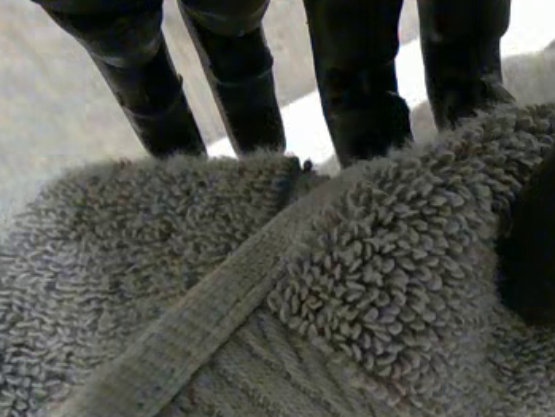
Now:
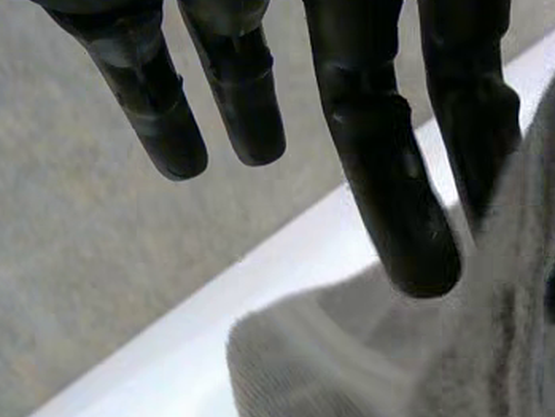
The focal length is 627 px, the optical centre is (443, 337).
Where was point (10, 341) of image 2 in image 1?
out of view
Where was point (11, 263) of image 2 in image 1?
out of view
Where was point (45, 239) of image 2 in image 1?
out of view
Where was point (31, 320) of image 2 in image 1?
out of view
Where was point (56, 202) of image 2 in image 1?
out of view
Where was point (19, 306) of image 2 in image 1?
out of view
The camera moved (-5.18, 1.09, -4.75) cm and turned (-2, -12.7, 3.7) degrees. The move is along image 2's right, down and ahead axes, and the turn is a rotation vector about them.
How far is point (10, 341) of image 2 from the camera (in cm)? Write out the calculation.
Match in image 1: out of view, so can't triangulate
Estimated depth ≈ 62.4 cm
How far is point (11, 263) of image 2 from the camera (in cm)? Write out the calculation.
Match in image 1: out of view, so can't triangulate
Estimated depth ≈ 60.6 cm
